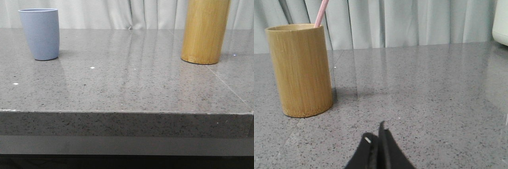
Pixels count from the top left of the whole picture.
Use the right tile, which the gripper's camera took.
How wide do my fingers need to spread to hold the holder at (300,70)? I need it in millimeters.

77

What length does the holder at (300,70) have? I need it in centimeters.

15.1

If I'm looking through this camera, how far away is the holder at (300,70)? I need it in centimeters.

31.9

